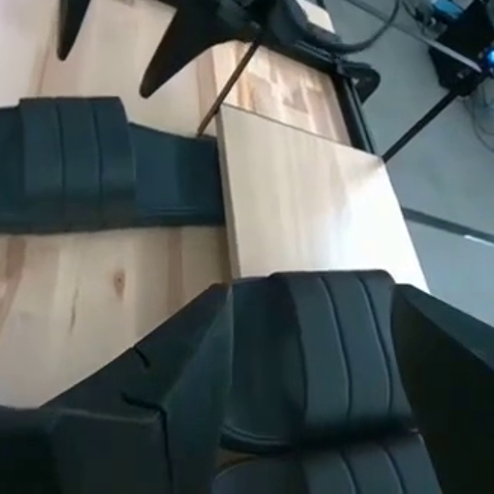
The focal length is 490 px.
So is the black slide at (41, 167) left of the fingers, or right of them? left
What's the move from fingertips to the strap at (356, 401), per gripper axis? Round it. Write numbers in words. three centimetres to the right, thirteen centimetres down and eleven centimetres forward
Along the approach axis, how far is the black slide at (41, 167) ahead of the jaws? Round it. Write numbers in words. nineteen centimetres
